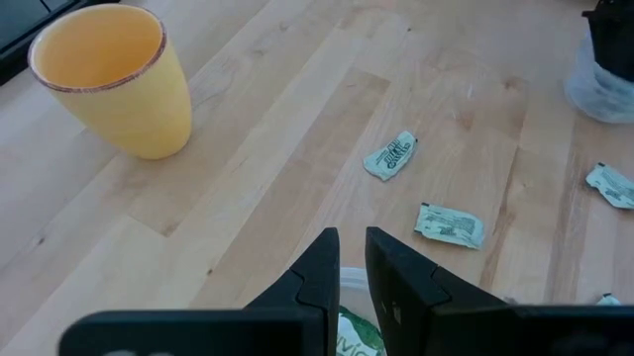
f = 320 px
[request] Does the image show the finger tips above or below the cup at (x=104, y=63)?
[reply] below
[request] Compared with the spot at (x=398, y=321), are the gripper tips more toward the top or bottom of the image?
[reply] top
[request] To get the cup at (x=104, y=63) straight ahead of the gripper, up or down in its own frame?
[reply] up
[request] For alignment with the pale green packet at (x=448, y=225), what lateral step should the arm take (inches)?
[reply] right by 3.7 inches
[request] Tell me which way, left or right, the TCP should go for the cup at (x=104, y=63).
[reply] left
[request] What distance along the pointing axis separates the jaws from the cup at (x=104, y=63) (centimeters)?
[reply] 16.4 centimeters
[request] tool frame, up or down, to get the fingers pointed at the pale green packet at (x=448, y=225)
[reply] down
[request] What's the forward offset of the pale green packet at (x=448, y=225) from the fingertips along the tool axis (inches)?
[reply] 5.4 inches
